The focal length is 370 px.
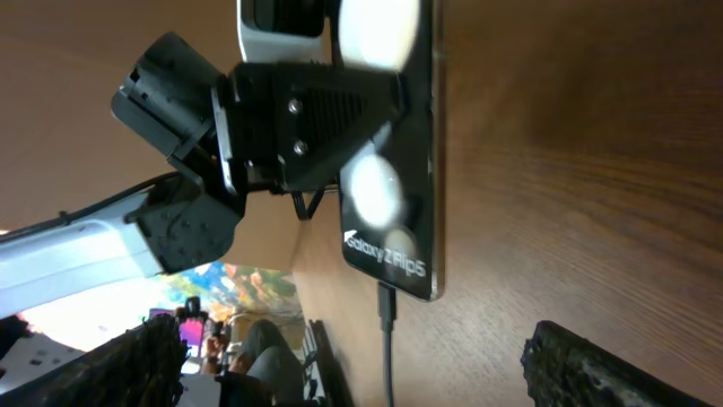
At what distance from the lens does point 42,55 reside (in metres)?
0.714

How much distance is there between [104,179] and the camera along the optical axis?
78.2cm

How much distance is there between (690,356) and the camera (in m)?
0.150

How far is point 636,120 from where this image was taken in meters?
0.187

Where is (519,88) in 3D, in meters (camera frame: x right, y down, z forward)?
(0.120, -0.085, 0.272)

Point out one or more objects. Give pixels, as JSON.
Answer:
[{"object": "cable", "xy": [388, 346]}]

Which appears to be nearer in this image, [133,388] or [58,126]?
[133,388]

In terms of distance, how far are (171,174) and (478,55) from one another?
291mm

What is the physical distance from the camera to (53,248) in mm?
272

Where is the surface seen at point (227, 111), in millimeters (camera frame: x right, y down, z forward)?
(-70, -49, 195)

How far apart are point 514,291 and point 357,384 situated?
0.934ft

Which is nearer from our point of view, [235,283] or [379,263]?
[379,263]

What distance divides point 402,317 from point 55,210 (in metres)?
0.797

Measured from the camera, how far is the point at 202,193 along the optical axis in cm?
26.9

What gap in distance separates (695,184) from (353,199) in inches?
6.03

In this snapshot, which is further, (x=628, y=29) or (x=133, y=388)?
(x=628, y=29)

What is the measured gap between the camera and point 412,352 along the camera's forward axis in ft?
1.136

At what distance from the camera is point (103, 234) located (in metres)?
0.273
